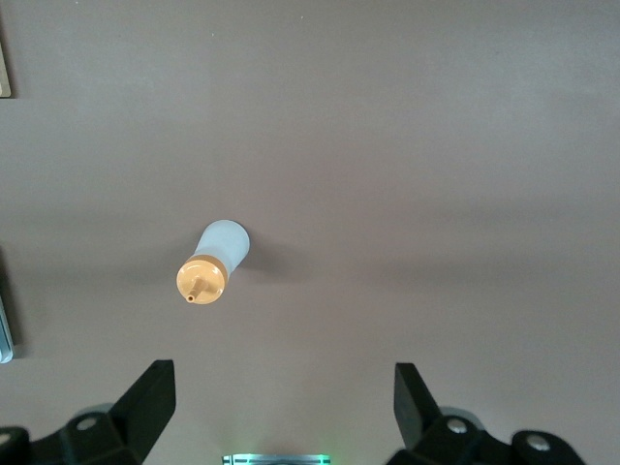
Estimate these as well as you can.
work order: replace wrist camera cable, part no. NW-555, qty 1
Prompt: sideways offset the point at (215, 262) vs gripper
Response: It comes to 9 centimetres left.

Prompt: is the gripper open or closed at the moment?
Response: it's open, with the two fingers spread well apart.

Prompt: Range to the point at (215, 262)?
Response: It's about 42 centimetres away.

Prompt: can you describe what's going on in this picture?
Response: a small pale cylinder with a yellow-orange end sits by itself on a plain grey surface. two black gripper fingers reach in from the bottom corners, and bits of other objects poke in at the left and bottom edges. nothing is being held right now.

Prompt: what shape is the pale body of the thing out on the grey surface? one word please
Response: cylindrical

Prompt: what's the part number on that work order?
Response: it's NW-555

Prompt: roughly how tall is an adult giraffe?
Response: an adult giraffe usually stands around 4.3 to 5.5 metres tall.

